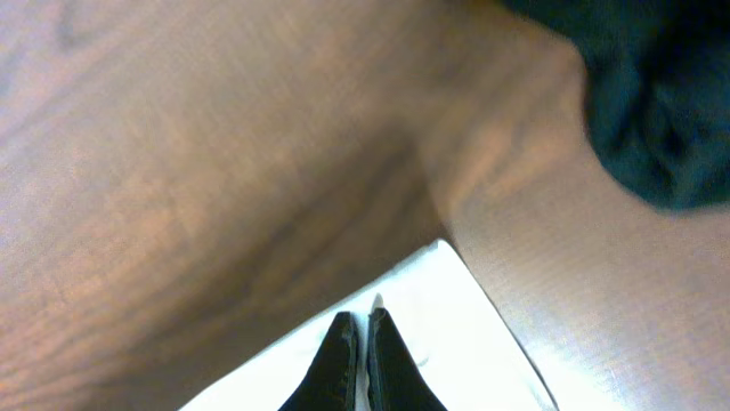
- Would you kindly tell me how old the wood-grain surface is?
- I'm afraid I can't tell the age of the surface from a photo.
- What distance is the point at pixel (457, 331) from the camera at (m)?
- About 0.200 m from the camera.
- Distance, the point at pixel (457, 331) to pixel (163, 248) (m)?
- Straight line: 0.208 m.
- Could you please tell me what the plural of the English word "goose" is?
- Geese
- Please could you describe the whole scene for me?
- The camera looks down on a brown surface with a dark wood-grain pattern, and the picture is rather blurry. The gripper's black tips come in at the bottom, over a bright white flat item with a corner pointing up. A dark, crumpled, fabric-like item lies in the upper right.
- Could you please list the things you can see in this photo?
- I can see a wood-grain surface, a flat white item with a corner, a dark crumpled item that looks like fabric, and the black tips of the gripper.
